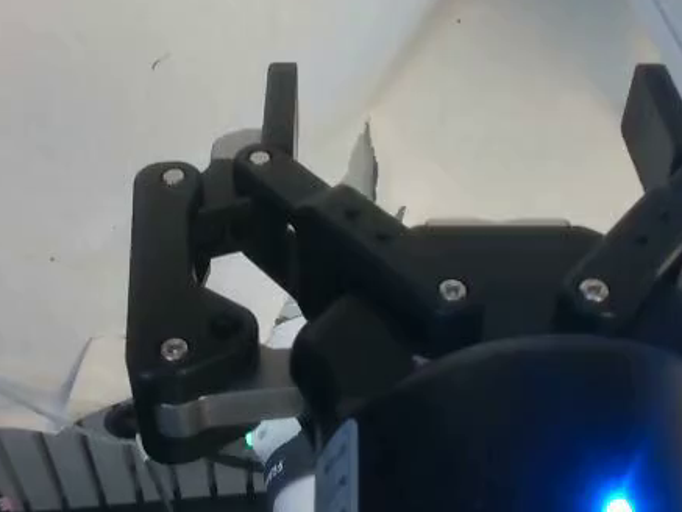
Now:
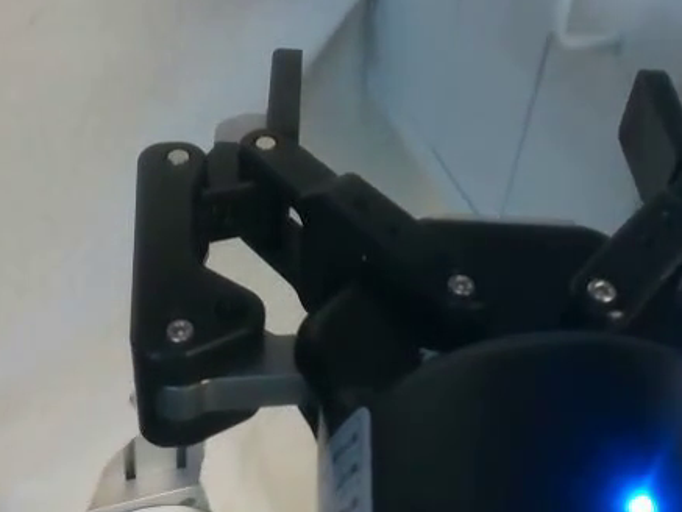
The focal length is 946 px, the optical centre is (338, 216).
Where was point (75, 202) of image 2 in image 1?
[292, 9]
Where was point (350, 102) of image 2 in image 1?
out of view
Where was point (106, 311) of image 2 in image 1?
[312, 118]
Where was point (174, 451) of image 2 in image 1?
hidden
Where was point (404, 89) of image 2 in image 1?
out of view
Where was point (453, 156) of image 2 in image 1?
out of view
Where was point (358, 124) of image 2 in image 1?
out of view
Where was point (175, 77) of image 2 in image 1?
out of view
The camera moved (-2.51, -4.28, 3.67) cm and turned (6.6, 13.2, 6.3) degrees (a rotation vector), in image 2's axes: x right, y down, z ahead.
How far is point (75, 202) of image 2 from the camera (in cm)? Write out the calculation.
In image 1: (292, 9)
Lens distortion: small
Without the rotation = (292, 9) rotated by (-6.6, -13.2, -6.3) degrees = (53, 134)
Disparity in y = 134 - 202 = -68 px
Pixels from centre = 134 - 216 = -82 px
Depth = (focal length · move down - pixels from centre · move ahead) / disparity = (946 · (-4.28) - (-82) · 3.67) / (-68) = (-4048.88 - (-300.94)) / (-68) = -3747.94 / (-68) = 55.1 cm
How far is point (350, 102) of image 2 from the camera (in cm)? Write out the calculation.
In image 1: out of view, so can't triangulate
Depth by eye ≈ 57.5 cm
